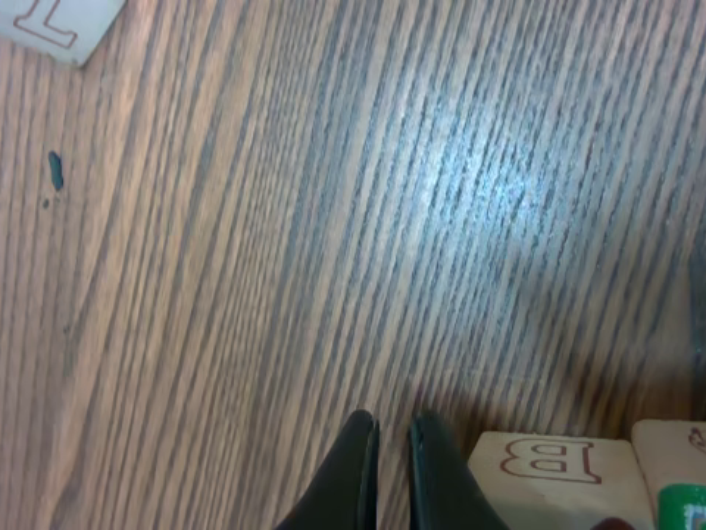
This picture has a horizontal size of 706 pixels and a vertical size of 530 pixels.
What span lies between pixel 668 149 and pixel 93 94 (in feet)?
0.537

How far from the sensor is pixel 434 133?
111 mm

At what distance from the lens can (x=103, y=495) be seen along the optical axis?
156 mm

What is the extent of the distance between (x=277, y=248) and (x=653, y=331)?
0.091 m

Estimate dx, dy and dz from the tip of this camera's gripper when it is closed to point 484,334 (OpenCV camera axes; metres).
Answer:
(0.023, -0.018, 0.011)

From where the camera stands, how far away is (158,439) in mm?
147

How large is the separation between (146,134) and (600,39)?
126 millimetres

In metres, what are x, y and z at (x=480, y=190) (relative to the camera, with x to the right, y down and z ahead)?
(0.029, -0.017, 0.106)

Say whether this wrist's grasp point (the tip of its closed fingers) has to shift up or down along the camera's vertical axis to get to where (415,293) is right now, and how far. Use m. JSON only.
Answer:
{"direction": "up", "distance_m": 0.027}

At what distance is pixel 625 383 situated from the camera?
93 mm

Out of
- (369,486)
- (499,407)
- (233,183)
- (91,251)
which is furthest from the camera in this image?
(91,251)

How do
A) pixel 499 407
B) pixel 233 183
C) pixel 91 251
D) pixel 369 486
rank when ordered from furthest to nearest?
pixel 91 251 > pixel 233 183 > pixel 499 407 > pixel 369 486

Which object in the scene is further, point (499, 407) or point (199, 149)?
point (199, 149)

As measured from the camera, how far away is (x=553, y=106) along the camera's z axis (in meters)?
0.099

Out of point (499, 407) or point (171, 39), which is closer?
point (499, 407)

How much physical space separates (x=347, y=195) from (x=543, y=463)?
0.074 meters

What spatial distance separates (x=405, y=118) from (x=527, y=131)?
0.095ft

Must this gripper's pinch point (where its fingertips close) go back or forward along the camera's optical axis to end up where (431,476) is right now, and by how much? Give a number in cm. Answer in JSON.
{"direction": "back", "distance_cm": 2.7}

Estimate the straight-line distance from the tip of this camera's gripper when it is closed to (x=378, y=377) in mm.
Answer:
23

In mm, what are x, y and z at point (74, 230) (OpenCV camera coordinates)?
(-90, -11, 162)

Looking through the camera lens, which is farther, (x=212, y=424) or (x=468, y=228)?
(x=212, y=424)

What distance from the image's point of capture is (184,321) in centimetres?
14.3

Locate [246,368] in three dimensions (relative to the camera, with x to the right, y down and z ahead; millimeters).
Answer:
(-29, 28, 133)

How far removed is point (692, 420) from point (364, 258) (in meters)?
0.078

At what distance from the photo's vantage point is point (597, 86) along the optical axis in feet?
0.314

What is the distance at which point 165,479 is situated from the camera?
0.146 meters

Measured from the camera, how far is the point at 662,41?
3.56 inches
